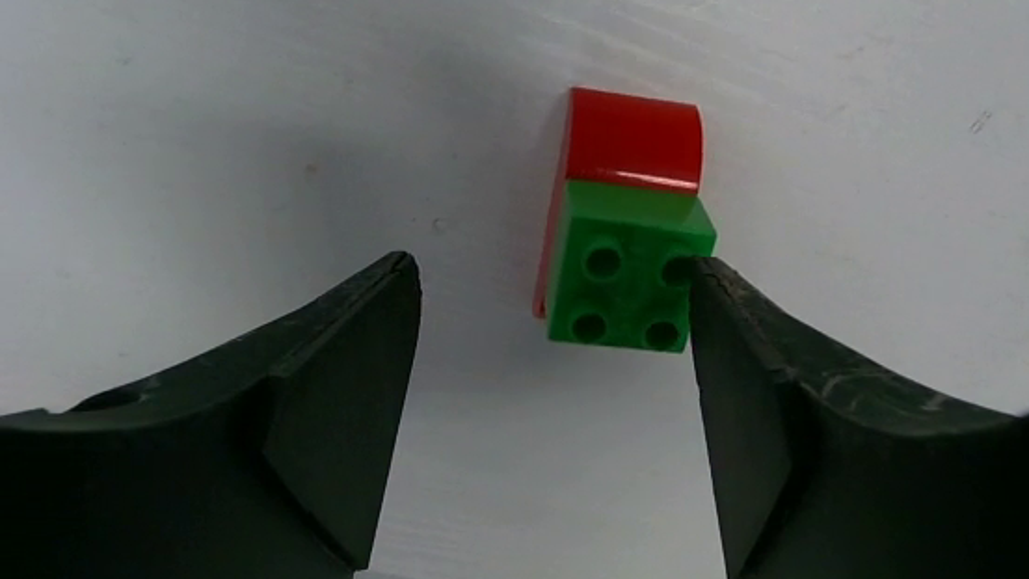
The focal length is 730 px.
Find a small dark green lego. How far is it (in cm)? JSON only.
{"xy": [626, 242], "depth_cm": 15.1}
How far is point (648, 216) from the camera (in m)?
0.154
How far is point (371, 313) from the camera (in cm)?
11.6
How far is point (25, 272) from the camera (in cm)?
18.7
